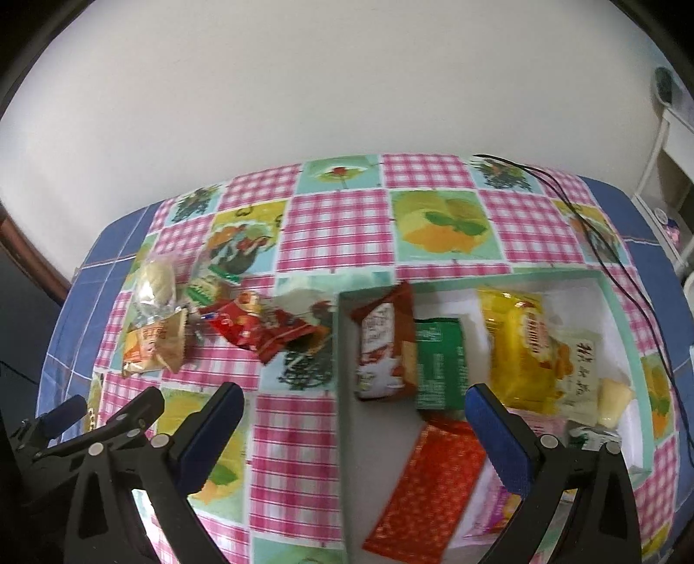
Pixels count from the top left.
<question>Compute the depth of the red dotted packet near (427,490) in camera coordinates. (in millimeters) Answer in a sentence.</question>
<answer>The camera sees the red dotted packet near (427,490) at a depth of 146 millimeters.</answer>
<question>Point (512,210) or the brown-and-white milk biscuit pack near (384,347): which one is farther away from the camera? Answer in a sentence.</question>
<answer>Of point (512,210) and the brown-and-white milk biscuit pack near (384,347), the camera is farther from point (512,210).</answer>
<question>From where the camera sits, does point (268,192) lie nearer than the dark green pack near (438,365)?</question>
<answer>nope</answer>
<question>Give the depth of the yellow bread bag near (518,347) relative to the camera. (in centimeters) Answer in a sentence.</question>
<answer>From the lens, the yellow bread bag near (518,347) is about 15.2 centimeters away.</answer>
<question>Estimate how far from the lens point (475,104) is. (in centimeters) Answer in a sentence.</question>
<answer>Along the camera's viewing axis, point (475,104) is 27.8 centimeters out.</answer>
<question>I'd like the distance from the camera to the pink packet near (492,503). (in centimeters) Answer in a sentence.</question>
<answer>The distance from the camera to the pink packet near (492,503) is 12.3 centimeters.</answer>
